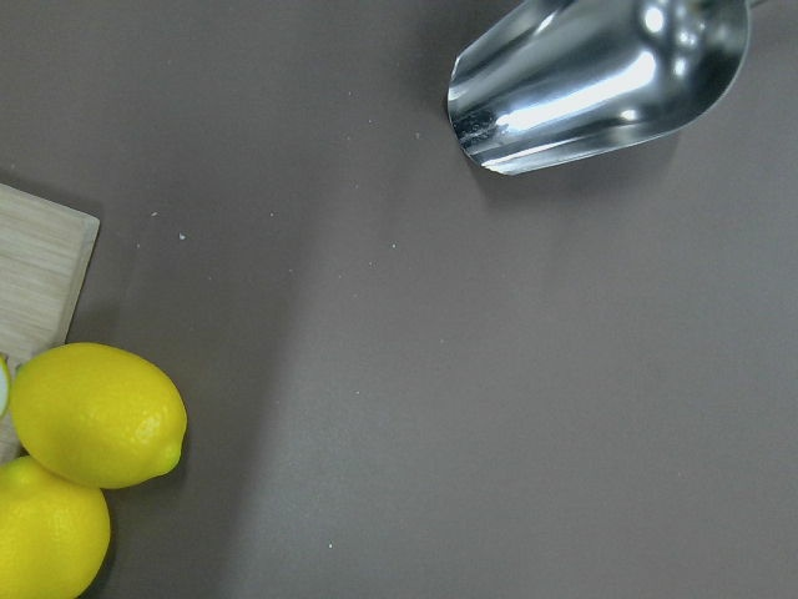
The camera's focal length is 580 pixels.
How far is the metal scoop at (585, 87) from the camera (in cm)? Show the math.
True span ≈ 13.9 cm
Edges: (449, 87), (727, 87)
Span in the image = 727 - 449 = 278 px
Distance from the camera = focal length × true span / span in the image = 580 × 13.9 / 278 = 29.0 cm
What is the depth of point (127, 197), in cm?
32.1
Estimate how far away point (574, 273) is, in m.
0.332
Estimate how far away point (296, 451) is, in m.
0.335
